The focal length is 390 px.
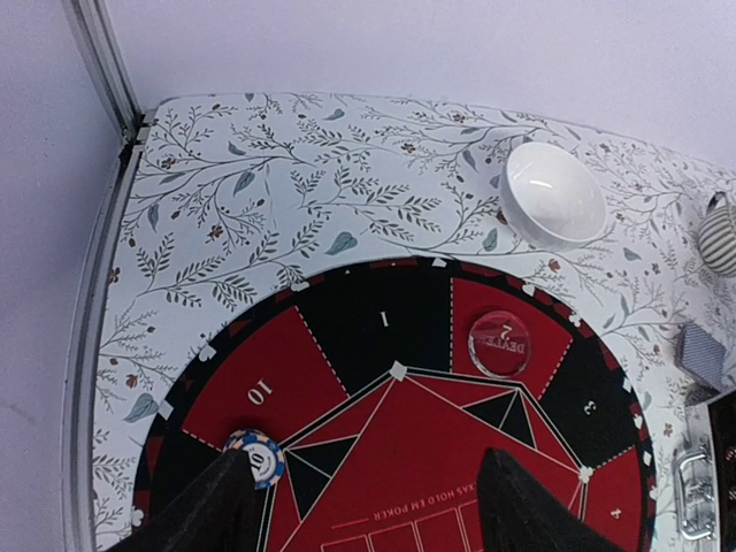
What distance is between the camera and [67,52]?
267 millimetres

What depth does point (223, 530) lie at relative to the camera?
7.4 centimetres

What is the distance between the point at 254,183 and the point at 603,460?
1.418ft

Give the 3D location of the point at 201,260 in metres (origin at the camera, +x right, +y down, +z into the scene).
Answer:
(-0.144, -0.010, 0.327)

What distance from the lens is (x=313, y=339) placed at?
31.1 cm

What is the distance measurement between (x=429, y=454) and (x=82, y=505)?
0.297m

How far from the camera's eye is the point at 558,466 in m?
0.289

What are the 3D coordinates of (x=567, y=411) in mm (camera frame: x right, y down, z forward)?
(186, 128, 312)

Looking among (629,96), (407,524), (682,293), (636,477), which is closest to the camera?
(407,524)

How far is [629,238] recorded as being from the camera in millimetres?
414

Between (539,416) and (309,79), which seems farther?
(309,79)

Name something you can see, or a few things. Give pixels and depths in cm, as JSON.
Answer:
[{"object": "mat", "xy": [403, 449], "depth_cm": 28.4}]

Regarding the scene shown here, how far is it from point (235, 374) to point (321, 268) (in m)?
0.116

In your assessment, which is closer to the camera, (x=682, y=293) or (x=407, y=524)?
(x=407, y=524)

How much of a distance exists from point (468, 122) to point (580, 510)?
0.441 m

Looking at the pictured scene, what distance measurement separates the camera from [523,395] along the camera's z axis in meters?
0.314

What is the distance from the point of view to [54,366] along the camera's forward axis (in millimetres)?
281

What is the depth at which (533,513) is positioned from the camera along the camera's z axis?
0.061 meters
